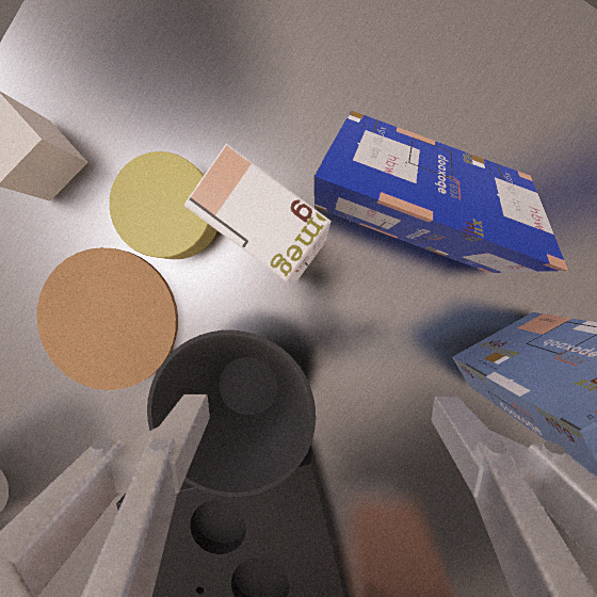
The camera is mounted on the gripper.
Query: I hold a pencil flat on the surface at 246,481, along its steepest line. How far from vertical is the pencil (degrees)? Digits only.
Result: 17
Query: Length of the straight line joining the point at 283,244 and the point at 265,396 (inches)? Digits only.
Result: 4.8
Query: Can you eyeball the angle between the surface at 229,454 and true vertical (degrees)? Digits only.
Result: 27
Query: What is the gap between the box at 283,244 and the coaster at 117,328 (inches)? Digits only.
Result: 2.2
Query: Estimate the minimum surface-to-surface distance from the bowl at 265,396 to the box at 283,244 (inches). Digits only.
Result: 1.3
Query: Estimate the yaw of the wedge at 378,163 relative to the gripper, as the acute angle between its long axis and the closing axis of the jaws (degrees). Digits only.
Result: 21
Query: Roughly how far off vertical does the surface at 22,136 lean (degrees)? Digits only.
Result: 90
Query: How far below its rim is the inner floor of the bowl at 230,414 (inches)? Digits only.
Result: 1.8
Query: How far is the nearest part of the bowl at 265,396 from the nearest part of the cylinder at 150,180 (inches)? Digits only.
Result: 2.1
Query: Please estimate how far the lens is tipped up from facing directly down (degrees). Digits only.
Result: 5
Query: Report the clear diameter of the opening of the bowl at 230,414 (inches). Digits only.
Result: 3.3
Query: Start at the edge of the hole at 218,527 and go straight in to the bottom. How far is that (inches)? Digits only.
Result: 0.3
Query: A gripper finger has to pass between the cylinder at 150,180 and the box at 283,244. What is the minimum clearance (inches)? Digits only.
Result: 0.4
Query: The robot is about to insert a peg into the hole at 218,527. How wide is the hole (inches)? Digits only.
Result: 1.4
